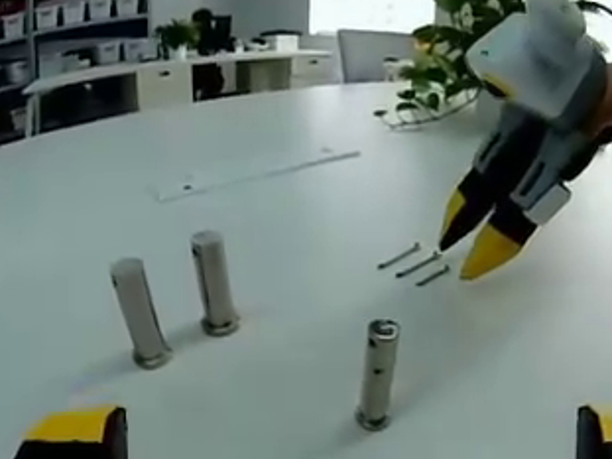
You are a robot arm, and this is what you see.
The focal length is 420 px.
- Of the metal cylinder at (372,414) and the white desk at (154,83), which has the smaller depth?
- the metal cylinder
